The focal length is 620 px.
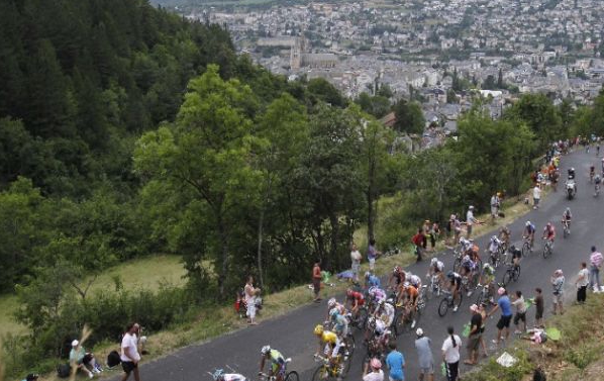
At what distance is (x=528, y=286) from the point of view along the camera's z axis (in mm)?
20997

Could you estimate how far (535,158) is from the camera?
188 ft

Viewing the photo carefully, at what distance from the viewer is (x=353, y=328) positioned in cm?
1715

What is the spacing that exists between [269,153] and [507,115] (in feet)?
103

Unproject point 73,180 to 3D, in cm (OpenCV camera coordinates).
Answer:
(-1918, -85, 5246)

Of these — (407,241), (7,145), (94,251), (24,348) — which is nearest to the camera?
(24,348)

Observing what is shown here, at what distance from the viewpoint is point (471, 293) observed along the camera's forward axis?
19.7 m

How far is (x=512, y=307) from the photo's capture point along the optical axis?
62.1ft

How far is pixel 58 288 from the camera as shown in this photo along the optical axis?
20.0 meters

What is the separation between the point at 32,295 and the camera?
66.0 ft

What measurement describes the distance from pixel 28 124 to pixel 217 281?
118ft

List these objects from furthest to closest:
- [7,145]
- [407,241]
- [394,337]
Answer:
1. [7,145]
2. [407,241]
3. [394,337]

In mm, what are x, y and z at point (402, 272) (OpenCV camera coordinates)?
(3087, 2511, 18890)

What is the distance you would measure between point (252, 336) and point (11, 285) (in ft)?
84.9

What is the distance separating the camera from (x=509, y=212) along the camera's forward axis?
32.0 meters

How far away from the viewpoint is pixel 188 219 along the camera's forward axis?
76.6ft

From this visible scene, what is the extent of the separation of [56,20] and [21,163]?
75.5ft

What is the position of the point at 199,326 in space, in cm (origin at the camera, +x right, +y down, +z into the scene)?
(-300, 399, 1819)

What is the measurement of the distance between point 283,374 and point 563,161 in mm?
43676

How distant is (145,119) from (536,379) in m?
58.4

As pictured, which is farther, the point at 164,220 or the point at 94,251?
the point at 94,251

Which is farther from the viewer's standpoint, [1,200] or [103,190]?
[103,190]

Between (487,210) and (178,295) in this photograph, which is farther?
(487,210)
